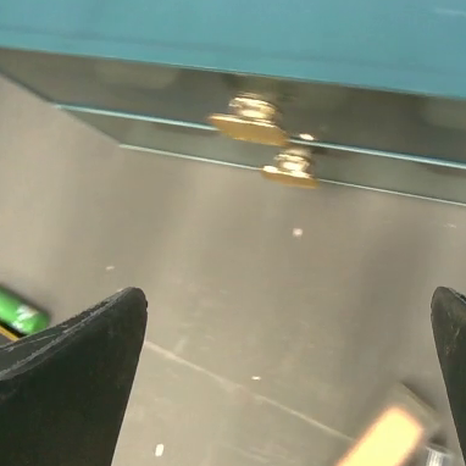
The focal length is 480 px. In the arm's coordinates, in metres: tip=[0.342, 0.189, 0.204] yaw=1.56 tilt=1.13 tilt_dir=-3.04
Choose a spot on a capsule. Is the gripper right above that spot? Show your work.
Capsule: pixel (7, 308)
Where the gripper would land: (357, 327)
Error right in the picture ≈ -0.276 m
Error up in the picture ≈ 0.017 m
Picture right, in the arm's axes = (cos(yaw), sin(yaw)) = (cos(1.56), sin(1.56)) = (0.011, 1.000)
Picture up, in the arm's axes = (-sin(yaw), cos(yaw)) = (-1.000, 0.011)
Move = error right · picture right + error up · picture up = -0.276 · (0.011, 1.000) + 0.017 · (-1.000, 0.011) = (-0.020, -0.276) m
Goal = tip + move = (0.342, 0.189) + (-0.020, -0.276) = (0.322, -0.087) m
Distance to move = √((-0.020)² + (-0.276)²) = 0.277 m
Lined up (within 0.02 m)? 0.277 ≥ 0.02, so no
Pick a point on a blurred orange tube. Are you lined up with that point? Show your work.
Blurred orange tube: pixel (379, 454)
Where the gripper would land: (357, 327)
Error right in the picture ≈ 0.014 m
Error up in the picture ≈ -0.075 m
Picture right, in the arm's axes = (cos(yaw), sin(yaw)) = (cos(1.56), sin(1.56)) = (0.011, 1.000)
Picture up, in the arm's axes = (-sin(yaw), cos(yaw)) = (-1.000, 0.011)
Move = error right · picture right + error up · picture up = 0.014 · (0.011, 1.000) + (-0.075) · (-1.000, 0.011) = (0.075, 0.013) m
Goal = tip + move = (0.342, 0.189) + (0.075, 0.013) = (0.417, 0.202) m
Distance to move = √(0.075² + 0.013²) = 0.076 m
Lined up (within 0.02 m)? 0.076 ≥ 0.02, so no
